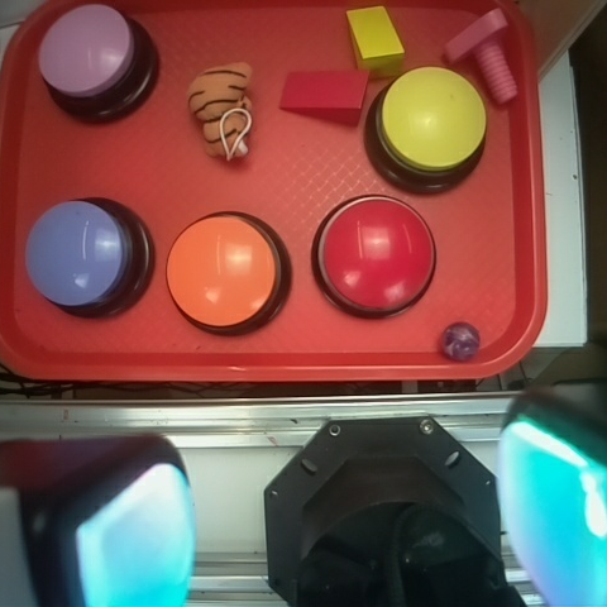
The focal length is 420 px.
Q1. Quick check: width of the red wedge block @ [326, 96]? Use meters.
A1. 0.034 meters

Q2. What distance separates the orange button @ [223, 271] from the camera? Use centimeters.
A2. 25.6 centimeters

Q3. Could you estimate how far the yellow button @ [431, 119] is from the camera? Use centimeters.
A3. 26.5 centimeters

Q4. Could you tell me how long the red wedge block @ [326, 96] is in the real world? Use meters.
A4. 0.059 meters

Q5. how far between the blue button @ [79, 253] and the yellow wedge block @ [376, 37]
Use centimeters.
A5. 24.5 centimeters

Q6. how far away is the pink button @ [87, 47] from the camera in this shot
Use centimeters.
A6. 26.1 centimeters

